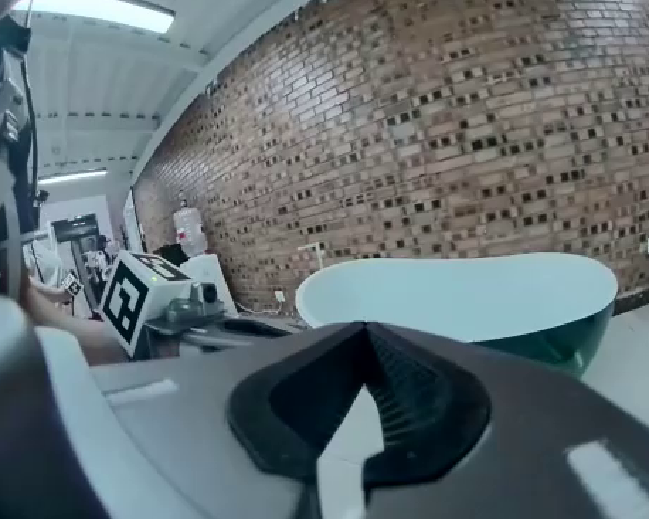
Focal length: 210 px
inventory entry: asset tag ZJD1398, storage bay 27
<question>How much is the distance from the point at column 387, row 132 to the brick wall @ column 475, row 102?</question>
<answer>The actual distance between the point at column 387, row 132 and the brick wall @ column 475, row 102 is close to 46.2 cm.</answer>
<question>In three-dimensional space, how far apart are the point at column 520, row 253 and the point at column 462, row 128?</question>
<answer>A straight line from the point at column 520, row 253 to the point at column 462, row 128 would be 68.4 cm long.</answer>
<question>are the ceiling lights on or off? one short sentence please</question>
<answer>the ceiling lights are on.</answer>
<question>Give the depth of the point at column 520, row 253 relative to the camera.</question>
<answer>In this image, the depth of the point at column 520, row 253 is roughly 78.7 cm.</answer>
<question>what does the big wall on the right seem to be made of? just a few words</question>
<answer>brownish bricks</answer>
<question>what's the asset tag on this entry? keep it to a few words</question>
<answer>ZJD1398</answer>
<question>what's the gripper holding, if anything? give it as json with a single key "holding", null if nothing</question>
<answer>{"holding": null}</answer>
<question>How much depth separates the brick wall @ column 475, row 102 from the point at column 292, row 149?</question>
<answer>Relative to the brick wall @ column 475, row 102, the point at column 292, row 149 is further back by 61.5 cm.</answer>
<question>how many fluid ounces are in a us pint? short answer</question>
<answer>16 fluid ounces</answer>
